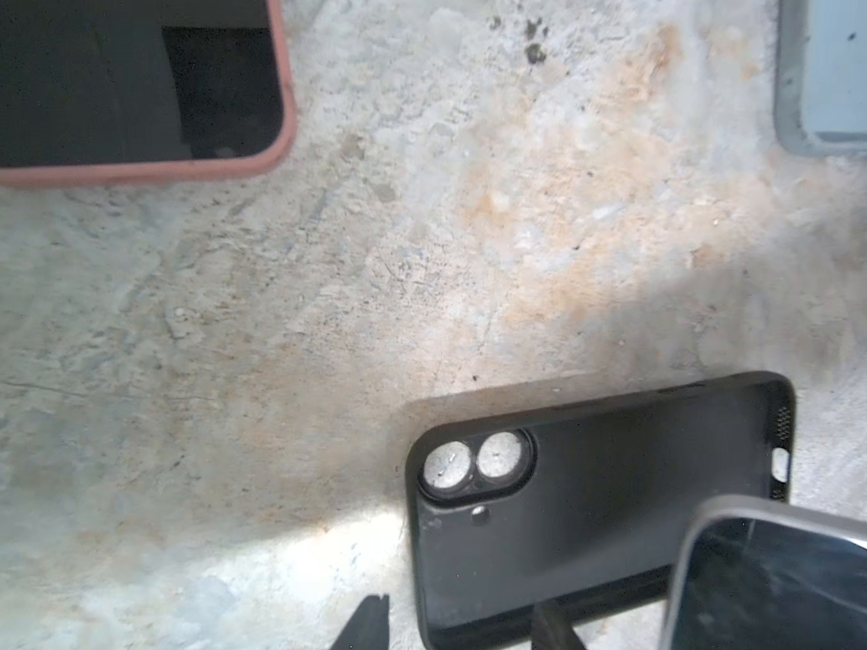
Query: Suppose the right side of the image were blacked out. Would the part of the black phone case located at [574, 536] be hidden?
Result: yes
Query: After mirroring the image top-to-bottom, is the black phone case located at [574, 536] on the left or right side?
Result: right
